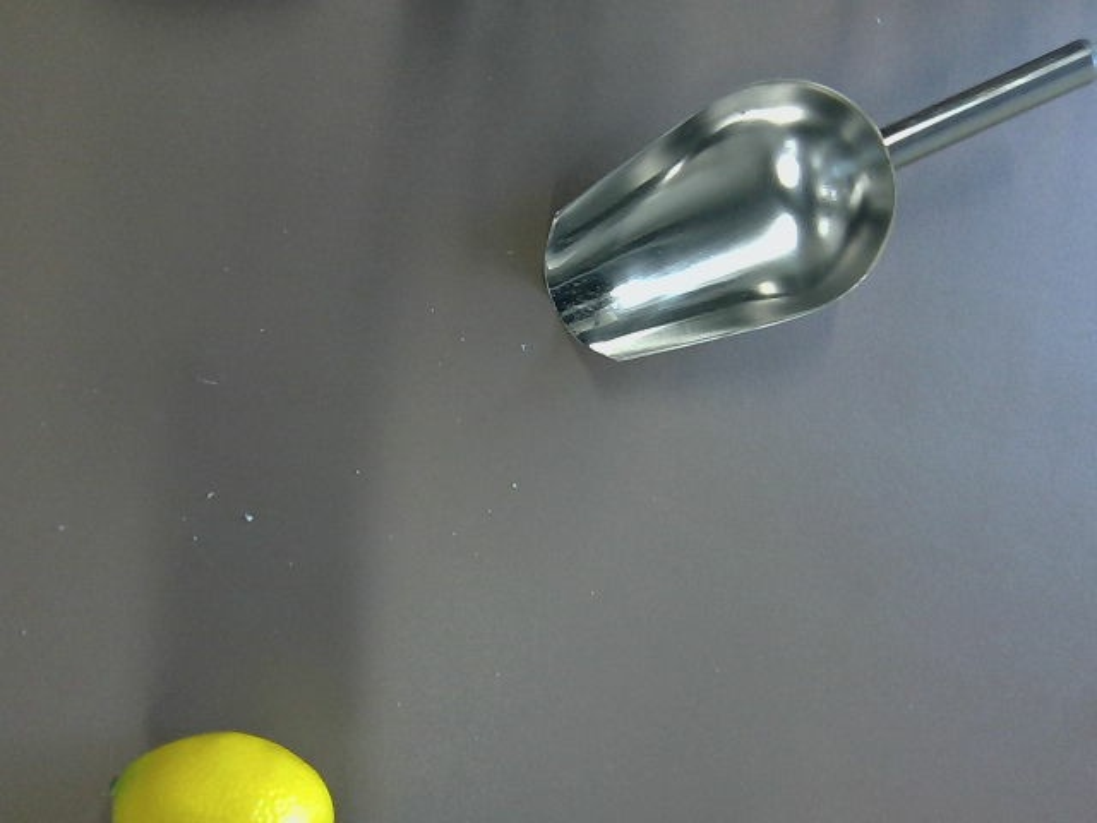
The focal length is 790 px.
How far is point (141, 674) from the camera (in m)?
0.348
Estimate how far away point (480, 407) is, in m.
0.358
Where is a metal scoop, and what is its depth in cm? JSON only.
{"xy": [751, 215], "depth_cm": 33.8}
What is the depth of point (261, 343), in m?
0.349
